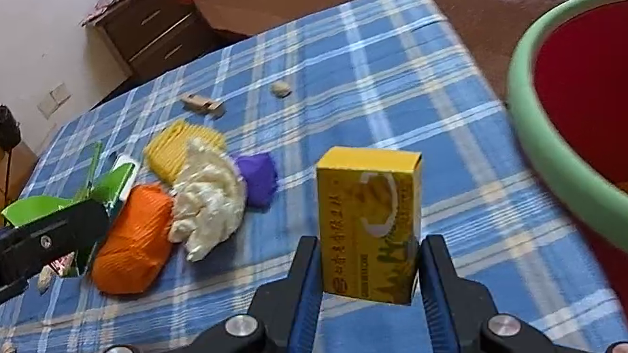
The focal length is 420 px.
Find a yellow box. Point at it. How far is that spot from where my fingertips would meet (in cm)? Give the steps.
Where the fingertips would meet: pixel (372, 257), depth ≈ 12.9 cm
Yellow box: pixel (369, 190), depth ≈ 10.7 cm
Forward = object depth − fingertip depth = 10.7 − 12.9 = -2.2 cm
Right of the fingertips ≈ -0.1 cm
Down from the fingertips ≈ -2.4 cm
Distance = √(forward² + right² + down²) = √((-2.2)² + (-0.1)² + (-2.4)²) = 3.3 cm
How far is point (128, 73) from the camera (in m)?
1.761
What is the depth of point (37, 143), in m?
1.590
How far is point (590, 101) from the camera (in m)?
0.334
